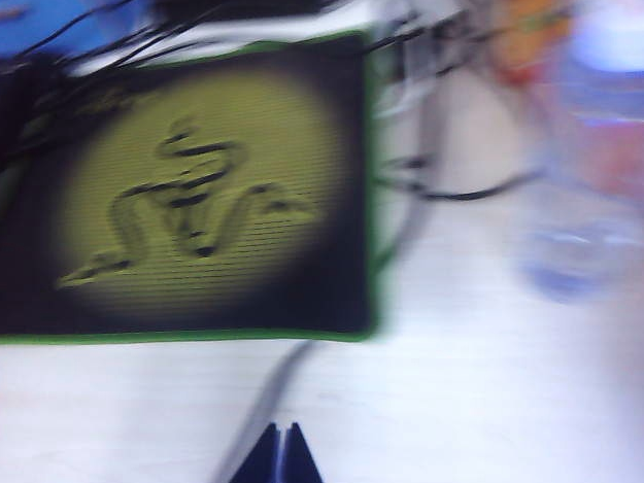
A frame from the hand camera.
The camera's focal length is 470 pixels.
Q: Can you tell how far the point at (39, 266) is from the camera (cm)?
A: 31.1 centimetres
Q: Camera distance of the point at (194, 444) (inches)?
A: 11.5 inches
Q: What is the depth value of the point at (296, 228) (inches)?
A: 11.0 inches
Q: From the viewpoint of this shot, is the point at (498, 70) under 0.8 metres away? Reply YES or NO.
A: YES
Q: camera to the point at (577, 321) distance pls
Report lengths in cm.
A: 28.0 centimetres
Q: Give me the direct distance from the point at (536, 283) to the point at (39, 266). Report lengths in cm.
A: 32.2 centimetres
